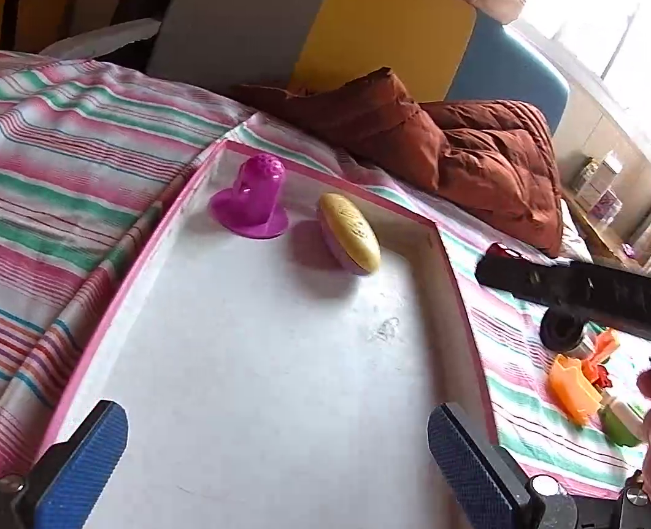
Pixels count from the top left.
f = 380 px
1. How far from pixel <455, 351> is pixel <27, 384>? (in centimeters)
It's about 23.0cm.
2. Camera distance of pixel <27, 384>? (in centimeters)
The depth is 10.6cm.
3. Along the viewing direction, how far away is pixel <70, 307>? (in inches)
Its depth is about 5.5in.
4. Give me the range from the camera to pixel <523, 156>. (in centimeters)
I'd say 55.9cm.
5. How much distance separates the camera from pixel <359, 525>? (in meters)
That's 0.134m.
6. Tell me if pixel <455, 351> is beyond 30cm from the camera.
Nope
